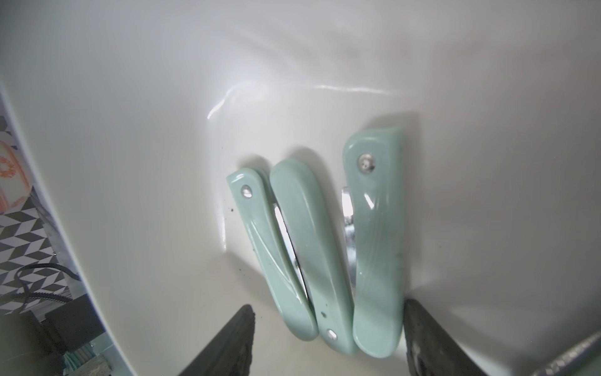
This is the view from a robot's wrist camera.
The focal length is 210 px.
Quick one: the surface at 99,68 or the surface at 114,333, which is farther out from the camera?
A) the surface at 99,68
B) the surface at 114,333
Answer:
B
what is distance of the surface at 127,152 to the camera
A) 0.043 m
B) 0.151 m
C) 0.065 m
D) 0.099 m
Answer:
D
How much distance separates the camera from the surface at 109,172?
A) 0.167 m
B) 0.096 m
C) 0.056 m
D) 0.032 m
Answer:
B
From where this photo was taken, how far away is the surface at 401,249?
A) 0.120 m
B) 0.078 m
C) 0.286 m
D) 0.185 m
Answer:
B
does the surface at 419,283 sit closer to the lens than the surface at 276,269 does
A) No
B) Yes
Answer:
B
